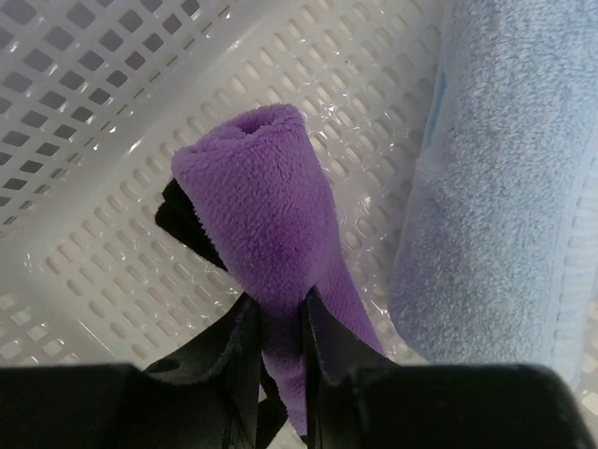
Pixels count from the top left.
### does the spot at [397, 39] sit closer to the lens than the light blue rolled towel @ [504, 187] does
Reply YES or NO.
NO

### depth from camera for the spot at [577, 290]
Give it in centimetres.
11.7 cm

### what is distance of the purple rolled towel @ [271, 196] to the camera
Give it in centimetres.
10.6 cm

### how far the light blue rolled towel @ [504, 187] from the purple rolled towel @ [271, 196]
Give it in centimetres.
7.5 cm

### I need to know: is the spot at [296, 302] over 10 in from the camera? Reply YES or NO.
NO

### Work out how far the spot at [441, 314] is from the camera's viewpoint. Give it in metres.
0.133 m

